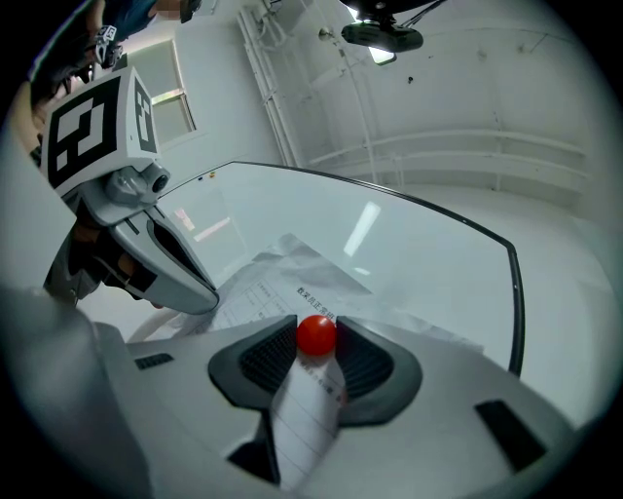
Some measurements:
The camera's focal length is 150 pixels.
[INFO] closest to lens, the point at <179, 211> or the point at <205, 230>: the point at <205, 230>
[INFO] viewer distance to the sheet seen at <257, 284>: 14.6 cm
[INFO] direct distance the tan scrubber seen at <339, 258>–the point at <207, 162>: tan scrubber not found
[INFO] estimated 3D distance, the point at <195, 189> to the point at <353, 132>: 215.7 cm
